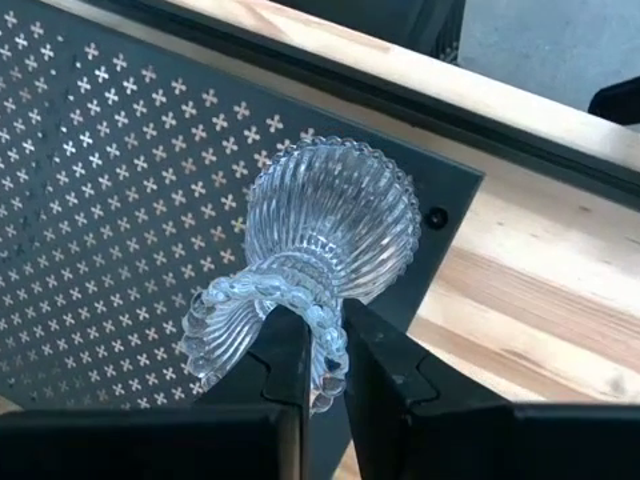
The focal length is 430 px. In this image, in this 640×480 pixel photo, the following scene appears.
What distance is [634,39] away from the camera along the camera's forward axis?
36.09 inches

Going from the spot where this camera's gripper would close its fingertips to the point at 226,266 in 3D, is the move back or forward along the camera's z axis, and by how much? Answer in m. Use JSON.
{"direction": "forward", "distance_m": 0.087}

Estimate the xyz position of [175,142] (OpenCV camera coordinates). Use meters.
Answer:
(-0.065, -0.044, 0.190)

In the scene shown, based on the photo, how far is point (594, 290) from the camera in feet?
0.98

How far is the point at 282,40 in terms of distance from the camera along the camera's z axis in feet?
0.98

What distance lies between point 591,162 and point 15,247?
1.085 feet

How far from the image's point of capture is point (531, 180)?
294mm

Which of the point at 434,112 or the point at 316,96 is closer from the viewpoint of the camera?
the point at 434,112

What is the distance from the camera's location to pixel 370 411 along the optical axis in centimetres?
7.5

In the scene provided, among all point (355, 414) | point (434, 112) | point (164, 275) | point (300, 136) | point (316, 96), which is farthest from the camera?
point (316, 96)

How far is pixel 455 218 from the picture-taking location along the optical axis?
0.18 m

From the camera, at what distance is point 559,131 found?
277 millimetres

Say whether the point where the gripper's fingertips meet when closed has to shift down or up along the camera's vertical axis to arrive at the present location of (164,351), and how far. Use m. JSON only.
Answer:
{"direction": "down", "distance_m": 0.037}

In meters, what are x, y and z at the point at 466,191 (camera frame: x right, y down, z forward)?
(0.057, -0.019, 0.174)

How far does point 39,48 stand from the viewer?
0.637 ft

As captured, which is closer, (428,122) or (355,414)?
(355,414)

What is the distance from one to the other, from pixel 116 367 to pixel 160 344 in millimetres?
31

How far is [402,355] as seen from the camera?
0.07 metres

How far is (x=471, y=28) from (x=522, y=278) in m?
0.83

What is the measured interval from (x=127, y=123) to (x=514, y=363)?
0.965ft

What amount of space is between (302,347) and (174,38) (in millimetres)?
298

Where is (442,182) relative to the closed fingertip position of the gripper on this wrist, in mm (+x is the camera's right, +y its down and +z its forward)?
(45, -41, 65)

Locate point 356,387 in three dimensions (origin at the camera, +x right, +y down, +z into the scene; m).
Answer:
(0.007, 0.028, 0.083)

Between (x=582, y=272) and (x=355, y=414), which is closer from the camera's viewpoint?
(x=355, y=414)

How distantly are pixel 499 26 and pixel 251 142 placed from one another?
0.96 metres

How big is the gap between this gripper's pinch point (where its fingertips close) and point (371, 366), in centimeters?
3.8

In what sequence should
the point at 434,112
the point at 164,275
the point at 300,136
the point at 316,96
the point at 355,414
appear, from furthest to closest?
the point at 316,96, the point at 434,112, the point at 164,275, the point at 300,136, the point at 355,414
